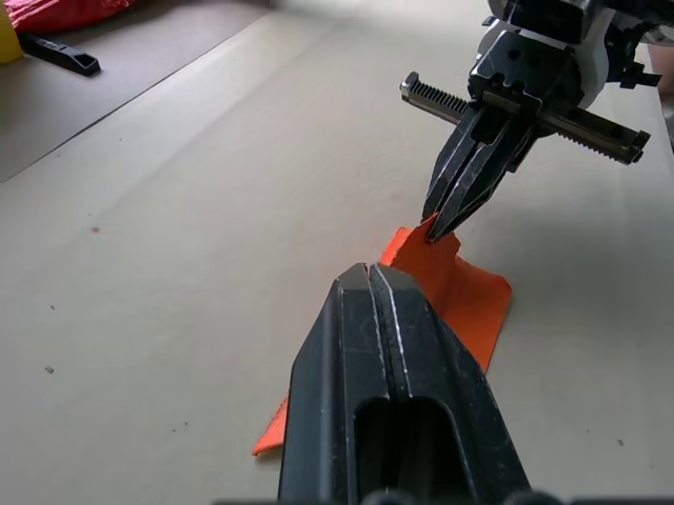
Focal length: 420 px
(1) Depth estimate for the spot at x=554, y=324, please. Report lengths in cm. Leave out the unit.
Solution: 22
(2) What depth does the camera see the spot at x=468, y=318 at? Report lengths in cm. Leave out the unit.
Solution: 22
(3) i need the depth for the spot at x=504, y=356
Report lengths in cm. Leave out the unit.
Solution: 20
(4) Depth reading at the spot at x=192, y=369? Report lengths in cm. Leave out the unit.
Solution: 18
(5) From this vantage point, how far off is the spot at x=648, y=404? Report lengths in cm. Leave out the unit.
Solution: 20
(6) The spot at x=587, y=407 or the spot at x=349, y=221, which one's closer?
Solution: spot at x=587, y=407
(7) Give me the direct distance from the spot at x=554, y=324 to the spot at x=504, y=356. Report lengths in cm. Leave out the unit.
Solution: 4
